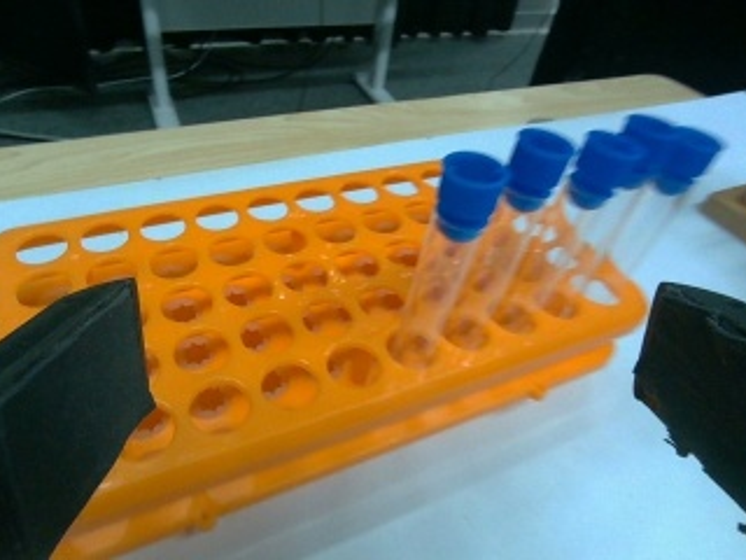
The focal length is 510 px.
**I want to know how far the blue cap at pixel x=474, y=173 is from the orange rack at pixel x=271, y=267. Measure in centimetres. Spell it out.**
Nine centimetres.

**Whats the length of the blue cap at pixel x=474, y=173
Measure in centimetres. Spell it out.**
Two centimetres.

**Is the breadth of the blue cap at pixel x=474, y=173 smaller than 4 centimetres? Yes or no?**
Yes.

